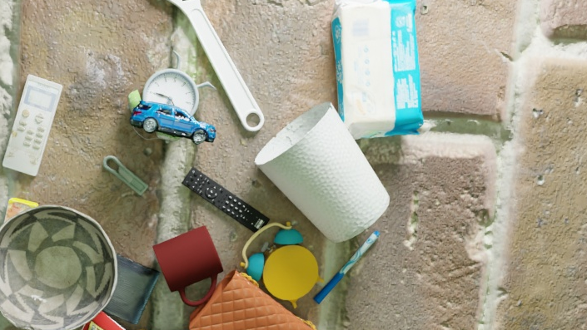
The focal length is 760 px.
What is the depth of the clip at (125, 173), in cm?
110.4
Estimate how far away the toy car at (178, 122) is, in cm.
104.1
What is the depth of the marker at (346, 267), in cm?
115.7
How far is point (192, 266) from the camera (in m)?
1.069
